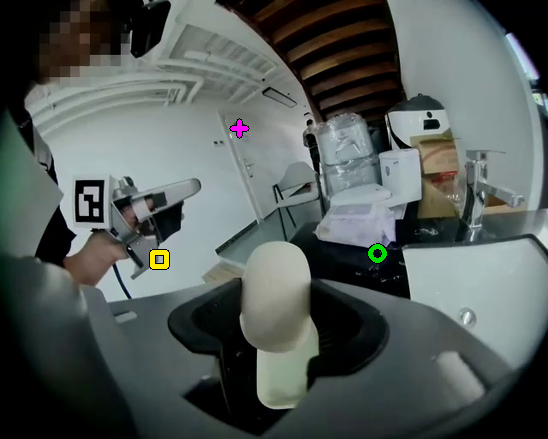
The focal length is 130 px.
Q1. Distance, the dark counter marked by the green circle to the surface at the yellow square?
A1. 1.88 metres

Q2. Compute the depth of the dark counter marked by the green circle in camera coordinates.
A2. 0.21 metres

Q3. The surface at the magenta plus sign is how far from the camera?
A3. 2.07 metres

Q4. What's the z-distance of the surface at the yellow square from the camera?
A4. 1.19 metres

